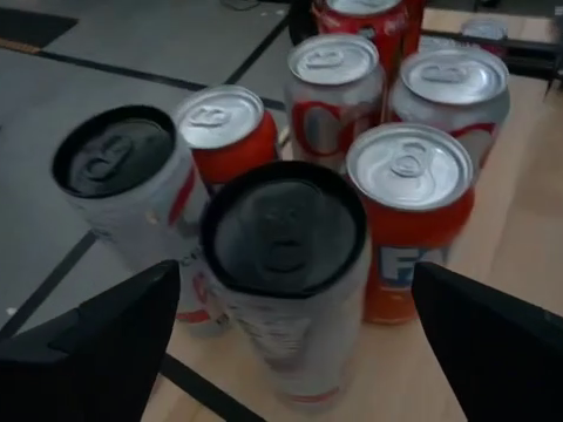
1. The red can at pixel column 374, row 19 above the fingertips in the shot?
yes
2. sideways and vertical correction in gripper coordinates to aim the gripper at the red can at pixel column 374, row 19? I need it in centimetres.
6.2 cm to the right / 9.2 cm up
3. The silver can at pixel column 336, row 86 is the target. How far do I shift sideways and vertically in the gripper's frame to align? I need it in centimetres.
2.9 cm to the right / 5.1 cm up
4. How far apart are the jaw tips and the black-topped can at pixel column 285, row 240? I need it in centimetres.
2.2 cm
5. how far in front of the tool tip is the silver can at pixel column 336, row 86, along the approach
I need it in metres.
0.131 m
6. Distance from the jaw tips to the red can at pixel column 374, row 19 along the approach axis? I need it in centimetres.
18.8 cm
